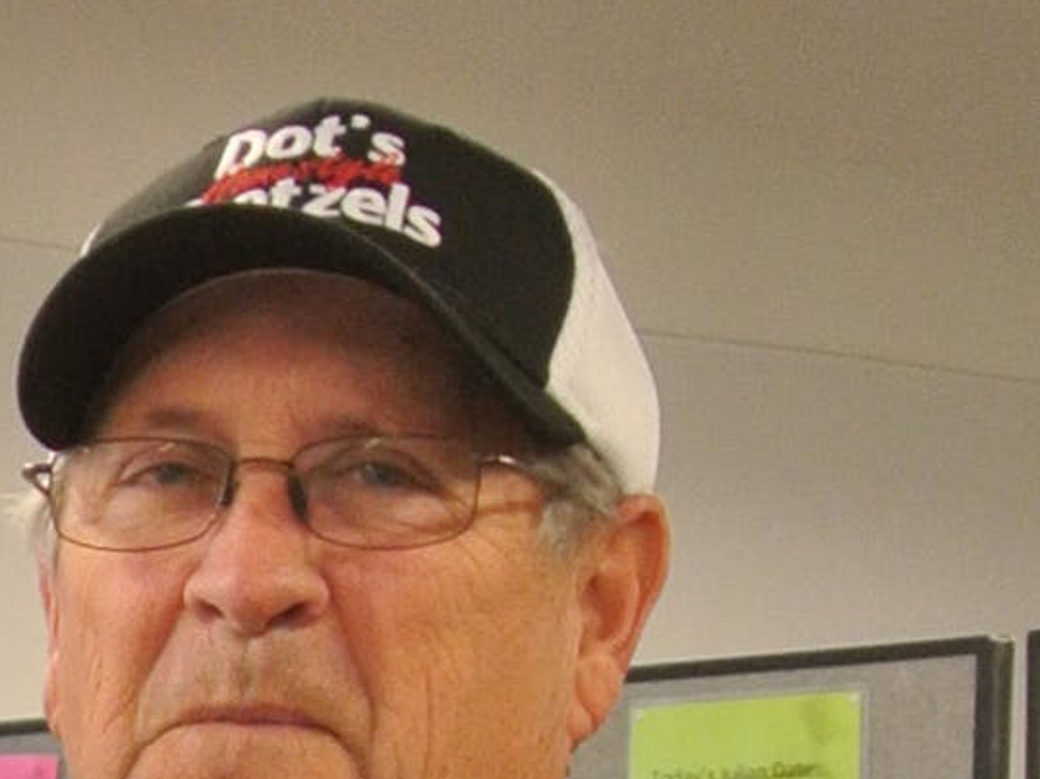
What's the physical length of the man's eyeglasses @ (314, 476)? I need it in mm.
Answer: I'd guess 152 mm.
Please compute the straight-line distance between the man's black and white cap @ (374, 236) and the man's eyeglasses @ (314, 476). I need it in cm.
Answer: It comes to 7.4 cm.
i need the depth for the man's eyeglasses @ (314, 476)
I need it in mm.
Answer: About 1365 mm from the camera.
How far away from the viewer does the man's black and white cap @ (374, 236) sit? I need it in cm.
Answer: About 134.2 cm from the camera.
